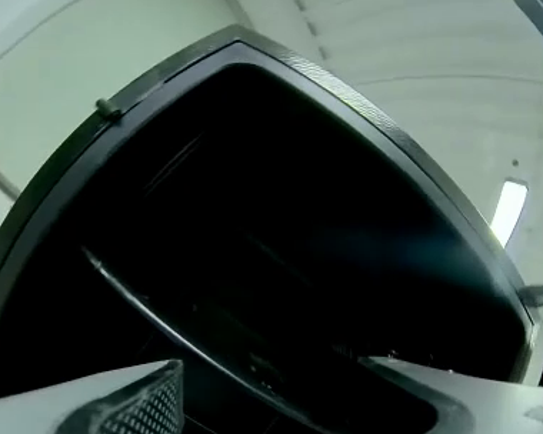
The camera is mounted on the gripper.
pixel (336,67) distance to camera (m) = 1.78
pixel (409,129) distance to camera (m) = 1.75
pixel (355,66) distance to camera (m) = 1.66
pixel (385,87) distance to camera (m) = 1.63
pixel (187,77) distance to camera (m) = 0.12
